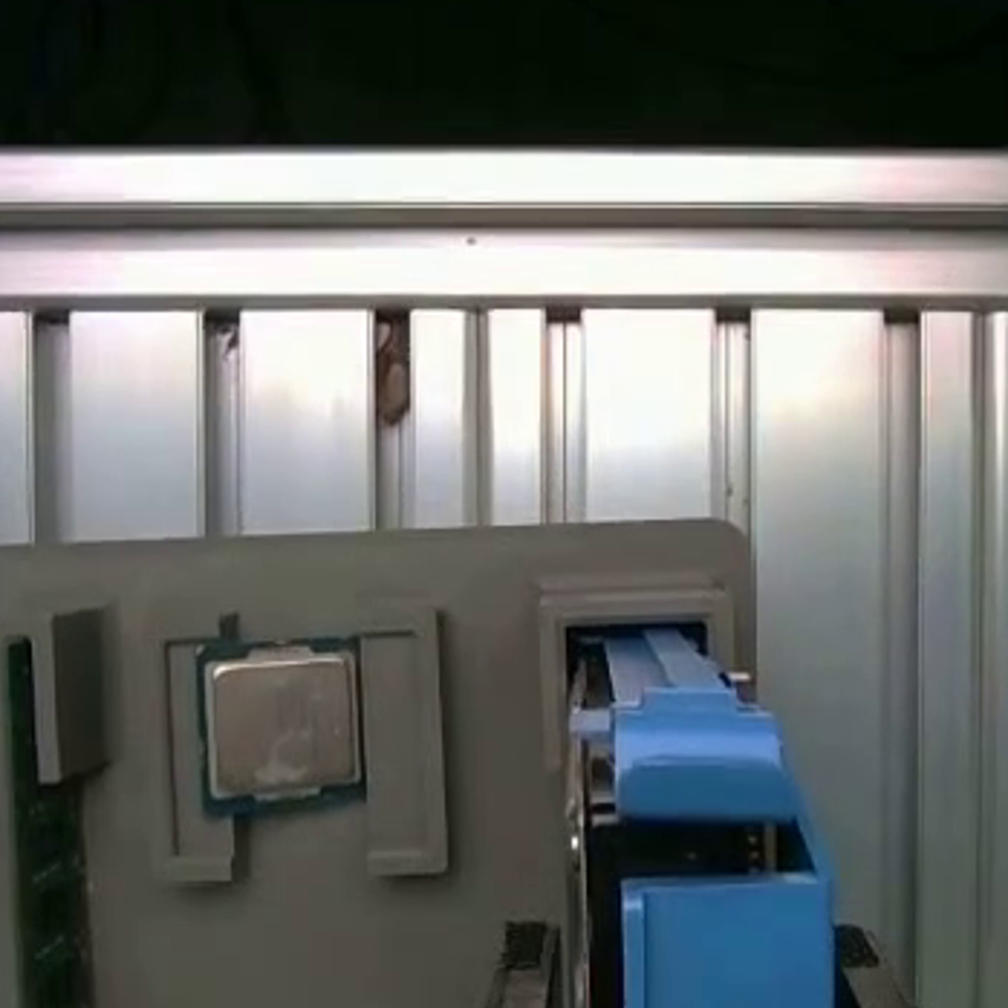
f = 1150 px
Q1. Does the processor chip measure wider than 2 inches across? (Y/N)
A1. N.

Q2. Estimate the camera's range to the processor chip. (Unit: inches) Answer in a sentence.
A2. Along the camera's viewing axis, the processor chip is 9.9 inches out.

